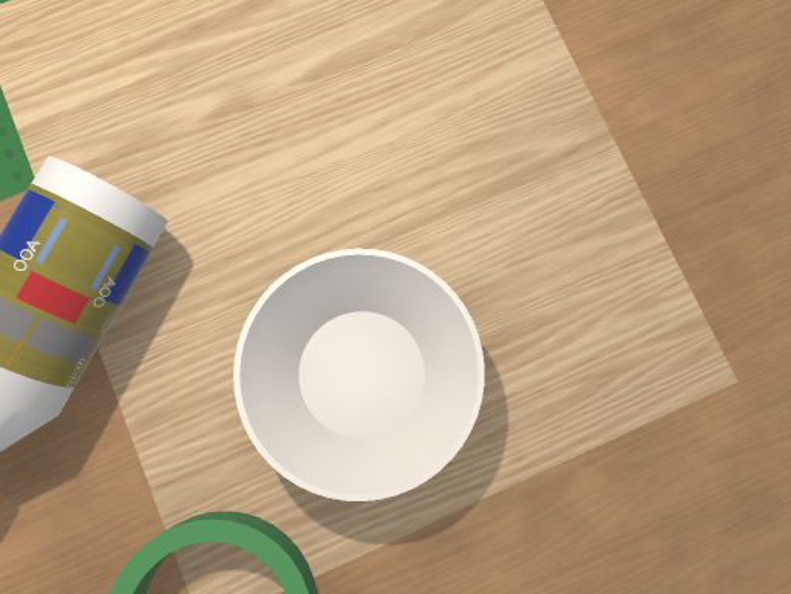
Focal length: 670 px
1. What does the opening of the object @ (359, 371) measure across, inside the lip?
11.1 centimetres
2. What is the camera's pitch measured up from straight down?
9 degrees
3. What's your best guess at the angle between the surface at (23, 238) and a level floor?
14 degrees
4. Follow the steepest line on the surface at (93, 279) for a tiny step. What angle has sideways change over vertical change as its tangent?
37 degrees
